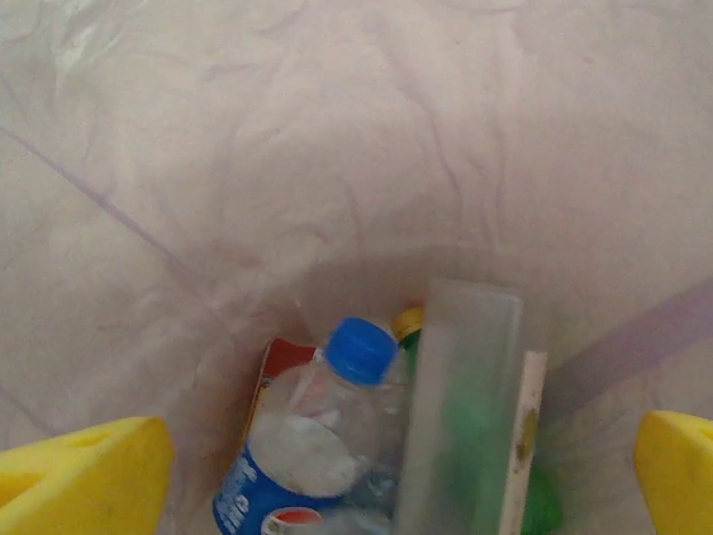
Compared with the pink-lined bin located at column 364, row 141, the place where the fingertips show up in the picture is lower.
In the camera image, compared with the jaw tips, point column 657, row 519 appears lower.
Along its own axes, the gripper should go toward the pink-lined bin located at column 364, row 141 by 16 millimetres left and 24 millimetres up.
